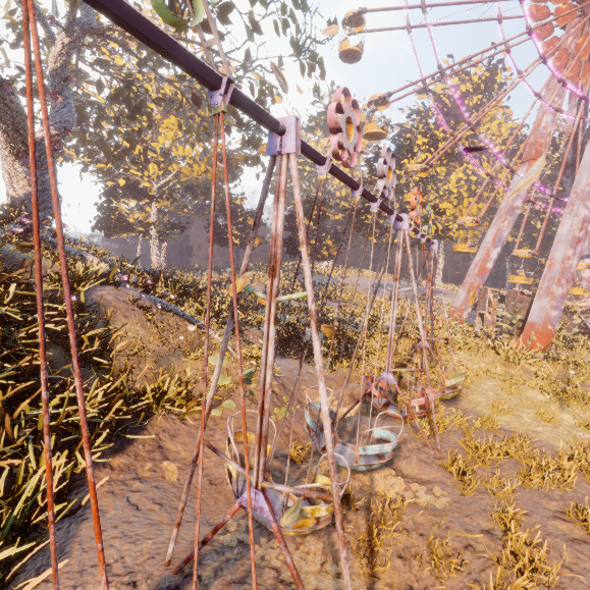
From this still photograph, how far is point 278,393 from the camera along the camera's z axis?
11547 mm

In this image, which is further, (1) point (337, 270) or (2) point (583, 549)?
(1) point (337, 270)

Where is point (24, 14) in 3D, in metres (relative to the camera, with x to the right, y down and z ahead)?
(-1.41, -1.47, 1.70)

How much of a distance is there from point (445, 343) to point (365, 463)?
13113 mm

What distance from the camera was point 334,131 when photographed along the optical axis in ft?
15.8

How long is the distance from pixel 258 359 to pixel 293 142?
10659mm

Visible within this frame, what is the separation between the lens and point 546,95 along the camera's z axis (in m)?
26.8

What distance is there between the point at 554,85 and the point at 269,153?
1401 inches

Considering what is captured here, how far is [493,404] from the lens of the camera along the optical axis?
1166 centimetres

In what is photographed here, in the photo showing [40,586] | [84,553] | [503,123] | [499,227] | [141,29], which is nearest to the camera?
[141,29]

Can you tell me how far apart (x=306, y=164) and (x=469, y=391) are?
59470 mm

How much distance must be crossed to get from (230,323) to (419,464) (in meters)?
6.89

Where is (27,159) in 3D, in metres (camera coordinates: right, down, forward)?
(-11.01, -5.62, 13.63)

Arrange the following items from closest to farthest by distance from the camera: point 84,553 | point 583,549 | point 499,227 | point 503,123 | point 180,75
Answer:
point 84,553
point 583,549
point 180,75
point 499,227
point 503,123

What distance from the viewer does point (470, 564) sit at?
5.50 metres

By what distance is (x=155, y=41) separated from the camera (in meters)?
2.26

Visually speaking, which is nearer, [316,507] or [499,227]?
[316,507]

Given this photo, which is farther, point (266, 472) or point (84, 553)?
point (266, 472)

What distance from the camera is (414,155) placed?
106ft

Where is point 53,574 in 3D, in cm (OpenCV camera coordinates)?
(-137, 158, 196)

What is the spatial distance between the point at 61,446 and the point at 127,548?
9.30 ft

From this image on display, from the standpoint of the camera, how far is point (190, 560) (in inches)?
188

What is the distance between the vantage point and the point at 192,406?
805 centimetres
